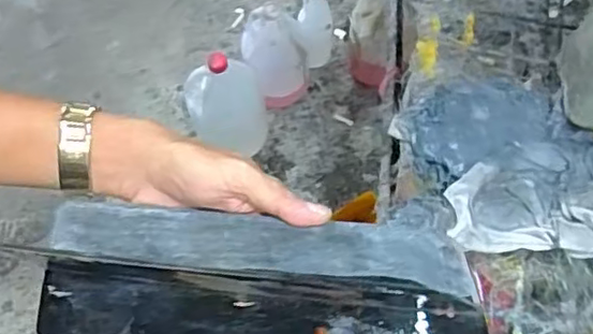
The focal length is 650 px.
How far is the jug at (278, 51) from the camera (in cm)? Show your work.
Endpoints: (258, 7), (290, 105)
Real span: about 23.7 cm
Span in the image = sqrt((290 - 258)^2 + (105 - 7)^2) = 103 px
Depth = focal length * real span / span in the image = 650 * 23.7 / 103 = 149.6 cm
